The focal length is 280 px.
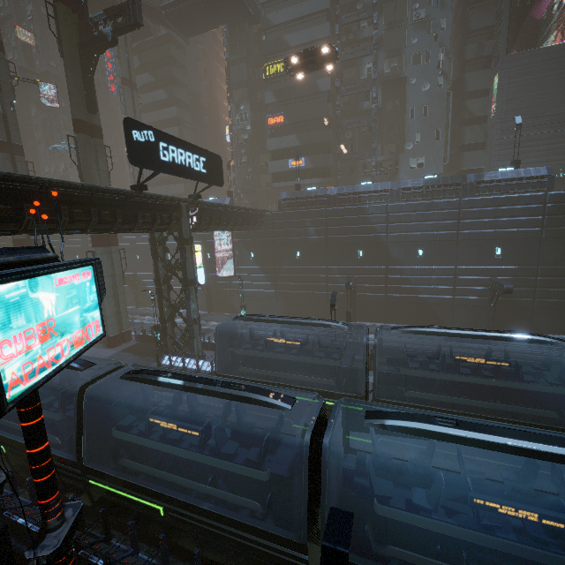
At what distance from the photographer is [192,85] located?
4969cm

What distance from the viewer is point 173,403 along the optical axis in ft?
33.3

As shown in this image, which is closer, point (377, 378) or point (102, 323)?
point (102, 323)

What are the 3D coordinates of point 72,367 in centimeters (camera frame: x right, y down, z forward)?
(-802, 326, 1081)

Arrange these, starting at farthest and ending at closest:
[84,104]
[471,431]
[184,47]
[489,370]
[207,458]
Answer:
[184,47], [84,104], [489,370], [207,458], [471,431]

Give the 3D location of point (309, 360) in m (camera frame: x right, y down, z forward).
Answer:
(1.31, 3.80, 13.74)

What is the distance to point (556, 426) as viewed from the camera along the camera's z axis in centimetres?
1041

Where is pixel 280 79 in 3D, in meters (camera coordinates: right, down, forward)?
(-0.30, -27.30, 37.91)

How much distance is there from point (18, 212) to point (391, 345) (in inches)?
960

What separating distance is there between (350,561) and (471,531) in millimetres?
2815

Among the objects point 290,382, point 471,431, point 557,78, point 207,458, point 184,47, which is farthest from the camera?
point 184,47

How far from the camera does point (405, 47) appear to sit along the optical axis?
34594 mm

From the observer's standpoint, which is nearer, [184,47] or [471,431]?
[471,431]

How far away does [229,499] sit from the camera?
7922 millimetres

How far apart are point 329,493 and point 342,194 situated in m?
26.3

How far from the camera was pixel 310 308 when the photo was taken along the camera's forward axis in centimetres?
3183

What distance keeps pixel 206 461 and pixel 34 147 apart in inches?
3321

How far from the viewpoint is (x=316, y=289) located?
102ft

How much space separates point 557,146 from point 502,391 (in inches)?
1296

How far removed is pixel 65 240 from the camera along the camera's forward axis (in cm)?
4375

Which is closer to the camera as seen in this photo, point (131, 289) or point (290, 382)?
point (290, 382)

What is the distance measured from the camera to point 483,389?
42.7ft

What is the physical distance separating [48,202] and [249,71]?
40.0m
